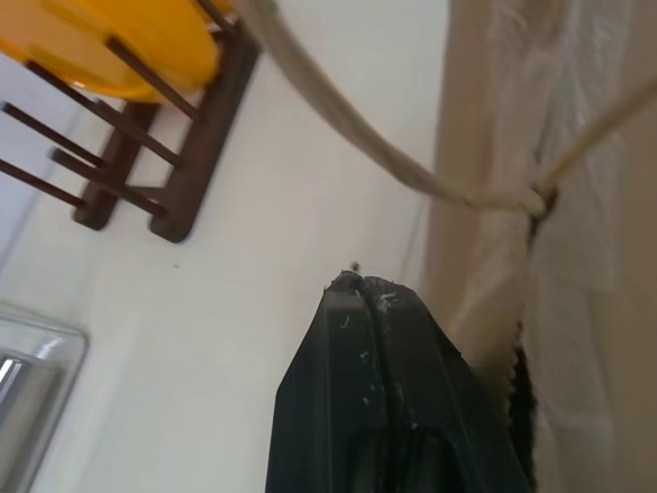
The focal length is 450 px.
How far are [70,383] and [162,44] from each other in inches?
9.11

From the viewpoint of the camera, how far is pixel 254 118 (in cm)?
31.0

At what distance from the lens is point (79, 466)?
270 millimetres

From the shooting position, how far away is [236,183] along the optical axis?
0.971 ft

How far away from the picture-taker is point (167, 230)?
296 mm

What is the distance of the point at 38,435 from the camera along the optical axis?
0.294 m

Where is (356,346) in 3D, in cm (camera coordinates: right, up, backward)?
(0.4, -1.5, -6.7)

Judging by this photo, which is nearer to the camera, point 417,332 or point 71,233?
point 417,332

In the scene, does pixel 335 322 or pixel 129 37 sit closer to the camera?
pixel 335 322

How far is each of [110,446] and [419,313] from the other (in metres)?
0.262

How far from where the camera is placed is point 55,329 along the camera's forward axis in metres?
0.330

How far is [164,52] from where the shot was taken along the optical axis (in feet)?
0.880

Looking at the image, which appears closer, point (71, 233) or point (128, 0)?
point (128, 0)

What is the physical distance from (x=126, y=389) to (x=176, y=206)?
12.0 cm

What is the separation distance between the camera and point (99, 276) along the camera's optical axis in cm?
33.1

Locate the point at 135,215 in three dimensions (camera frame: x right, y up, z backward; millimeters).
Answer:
(-148, 24, -340)

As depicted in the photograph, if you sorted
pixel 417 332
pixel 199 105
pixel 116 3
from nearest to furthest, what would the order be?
pixel 417 332 < pixel 116 3 < pixel 199 105

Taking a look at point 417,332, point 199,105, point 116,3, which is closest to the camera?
point 417,332

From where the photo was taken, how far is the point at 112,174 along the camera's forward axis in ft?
1.173

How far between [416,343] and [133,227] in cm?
31.3

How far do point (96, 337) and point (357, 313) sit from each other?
290 millimetres

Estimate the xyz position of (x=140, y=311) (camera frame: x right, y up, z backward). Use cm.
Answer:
(-12.4, -4.3, -29.4)

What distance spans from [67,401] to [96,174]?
0.508 ft
